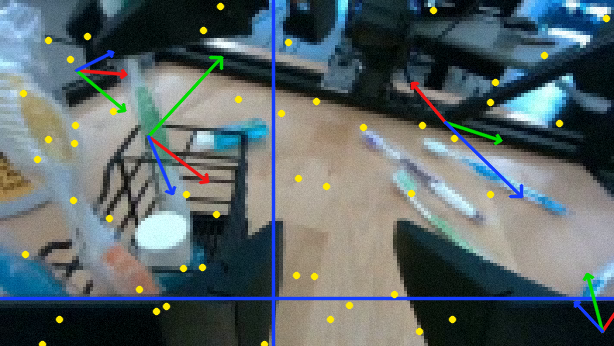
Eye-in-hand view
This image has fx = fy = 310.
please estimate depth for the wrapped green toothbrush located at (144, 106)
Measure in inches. 6.6
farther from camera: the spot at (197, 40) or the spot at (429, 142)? spot at (429, 142)
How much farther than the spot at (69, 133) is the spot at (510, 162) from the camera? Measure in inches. 14.6
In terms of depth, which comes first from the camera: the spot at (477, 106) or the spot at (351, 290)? spot at (351, 290)
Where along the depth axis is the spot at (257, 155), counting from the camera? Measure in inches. 14.4
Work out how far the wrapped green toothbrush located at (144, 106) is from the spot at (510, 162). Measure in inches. 18.7
